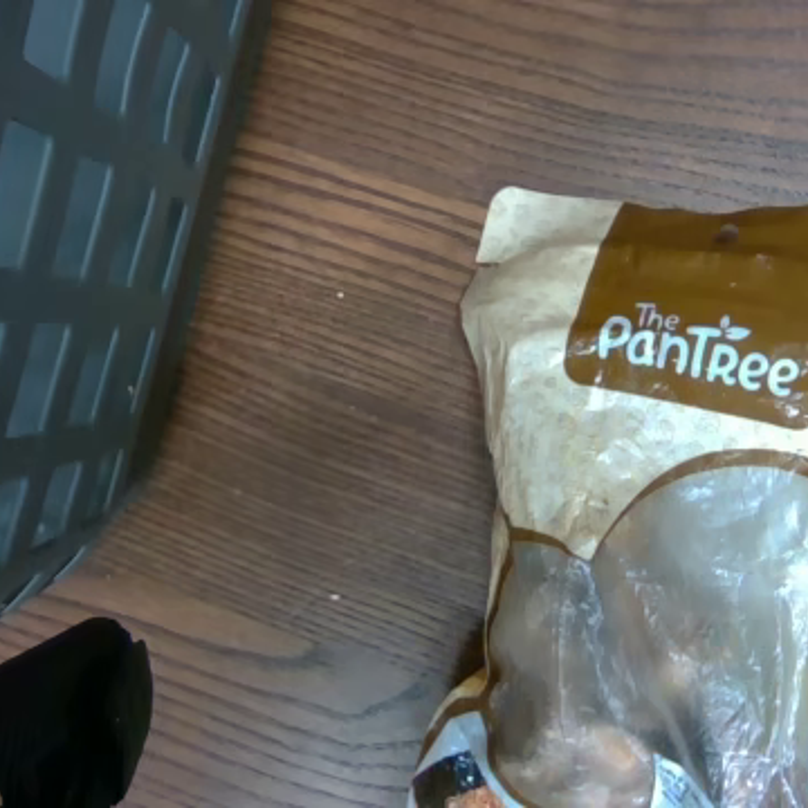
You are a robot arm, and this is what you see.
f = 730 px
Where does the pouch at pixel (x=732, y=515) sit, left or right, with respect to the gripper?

Easy: right.

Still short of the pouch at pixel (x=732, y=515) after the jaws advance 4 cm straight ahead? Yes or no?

Yes

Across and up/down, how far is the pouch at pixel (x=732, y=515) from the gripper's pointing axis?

Move 6.4 cm right and 3.8 cm down.

